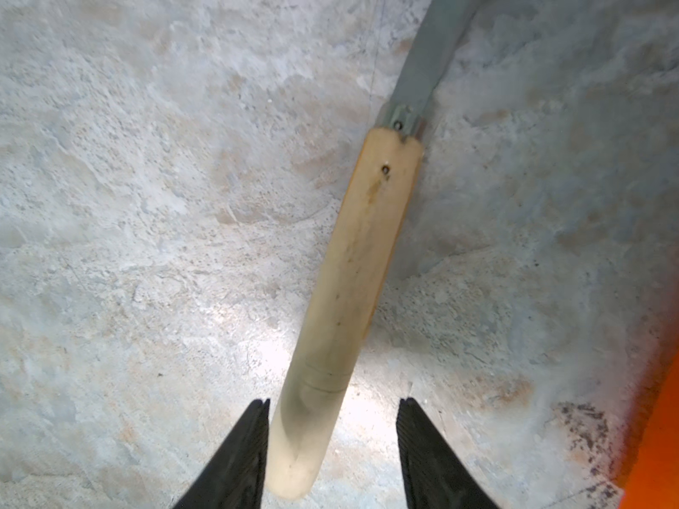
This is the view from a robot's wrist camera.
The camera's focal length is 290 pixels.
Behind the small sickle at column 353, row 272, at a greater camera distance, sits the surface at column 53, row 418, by 4.5 cm.
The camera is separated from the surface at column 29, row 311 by 13.3 cm.
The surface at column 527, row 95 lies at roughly 10.2 cm from the camera.
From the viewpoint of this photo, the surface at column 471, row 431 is 12.0 cm away.
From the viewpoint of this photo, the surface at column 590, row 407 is 11.5 cm away.
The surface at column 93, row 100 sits 11.7 cm from the camera.
